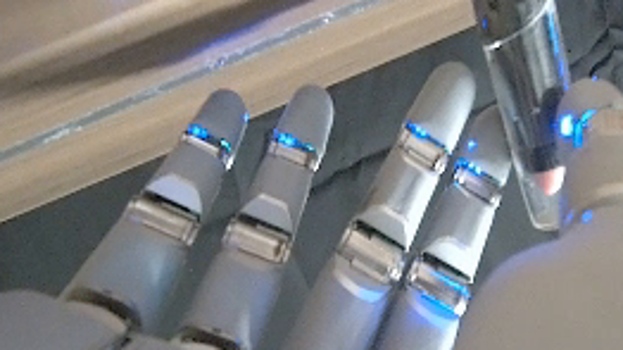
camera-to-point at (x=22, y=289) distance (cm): 62.4
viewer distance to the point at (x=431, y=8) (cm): 29.2
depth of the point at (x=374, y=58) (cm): 40.7
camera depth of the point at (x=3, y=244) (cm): 61.8
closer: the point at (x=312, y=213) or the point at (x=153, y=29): point at (x=153, y=29)
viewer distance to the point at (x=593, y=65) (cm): 53.6
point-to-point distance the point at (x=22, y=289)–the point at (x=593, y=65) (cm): 65.7
